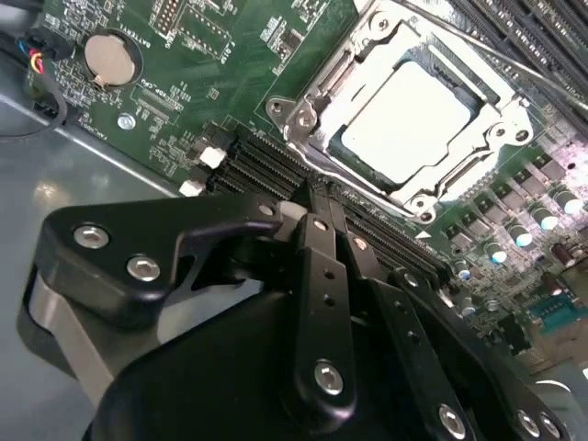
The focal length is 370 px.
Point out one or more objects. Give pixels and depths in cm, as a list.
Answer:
- cpu cover [501,93]: 14.9 cm

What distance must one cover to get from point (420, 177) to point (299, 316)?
11.7cm

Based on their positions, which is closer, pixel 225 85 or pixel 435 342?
pixel 435 342

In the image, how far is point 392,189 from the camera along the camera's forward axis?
17.5cm

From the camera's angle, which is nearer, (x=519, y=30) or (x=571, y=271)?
(x=519, y=30)

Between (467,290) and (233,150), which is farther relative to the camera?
(467,290)

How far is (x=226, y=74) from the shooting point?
152 millimetres

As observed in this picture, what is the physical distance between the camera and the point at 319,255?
0.321 feet

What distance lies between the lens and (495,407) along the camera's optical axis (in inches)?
3.20

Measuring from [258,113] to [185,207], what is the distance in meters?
0.08

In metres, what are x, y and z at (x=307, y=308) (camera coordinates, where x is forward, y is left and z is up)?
(0.076, -0.003, -0.019)

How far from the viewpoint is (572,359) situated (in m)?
0.20

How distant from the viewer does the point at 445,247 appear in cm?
19.9

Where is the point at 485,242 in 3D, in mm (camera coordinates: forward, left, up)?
(195, -104, -13)

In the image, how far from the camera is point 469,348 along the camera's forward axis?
0.10 metres

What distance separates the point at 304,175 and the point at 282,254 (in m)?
0.07

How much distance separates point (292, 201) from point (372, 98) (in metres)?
0.05

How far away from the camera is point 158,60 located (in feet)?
0.49
